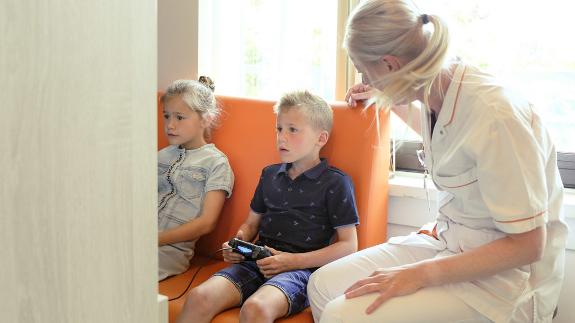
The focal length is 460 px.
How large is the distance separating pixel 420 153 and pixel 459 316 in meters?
0.50

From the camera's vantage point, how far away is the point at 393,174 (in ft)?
5.88

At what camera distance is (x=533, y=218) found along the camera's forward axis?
3.02 feet

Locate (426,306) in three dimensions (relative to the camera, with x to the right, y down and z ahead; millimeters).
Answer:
(300, 311, 988)

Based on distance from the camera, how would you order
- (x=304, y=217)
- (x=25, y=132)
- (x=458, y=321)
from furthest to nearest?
(x=304, y=217) → (x=458, y=321) → (x=25, y=132)

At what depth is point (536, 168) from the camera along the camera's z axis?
0.92 metres

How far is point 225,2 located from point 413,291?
66.5 inches

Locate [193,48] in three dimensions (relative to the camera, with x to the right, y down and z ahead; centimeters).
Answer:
(-43, -52, 212)

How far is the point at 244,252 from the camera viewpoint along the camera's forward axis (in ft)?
4.40

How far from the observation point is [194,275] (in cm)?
157

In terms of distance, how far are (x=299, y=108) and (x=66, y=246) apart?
3.46 ft

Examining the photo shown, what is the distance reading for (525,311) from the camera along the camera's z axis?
102cm

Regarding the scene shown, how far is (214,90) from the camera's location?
6.37 feet

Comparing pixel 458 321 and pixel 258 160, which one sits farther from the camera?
pixel 258 160

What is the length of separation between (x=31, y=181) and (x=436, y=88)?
93cm

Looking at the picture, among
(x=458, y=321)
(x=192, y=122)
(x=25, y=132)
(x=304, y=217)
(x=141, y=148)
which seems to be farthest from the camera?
(x=192, y=122)

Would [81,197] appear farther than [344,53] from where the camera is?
No

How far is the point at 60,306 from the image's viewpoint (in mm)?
508

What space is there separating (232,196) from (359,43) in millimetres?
857

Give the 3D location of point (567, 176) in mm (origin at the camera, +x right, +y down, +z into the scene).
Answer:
(1027, 56, 1687)

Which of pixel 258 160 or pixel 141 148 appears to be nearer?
pixel 141 148

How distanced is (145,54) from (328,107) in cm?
103

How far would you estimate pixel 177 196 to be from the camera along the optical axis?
1.74 metres
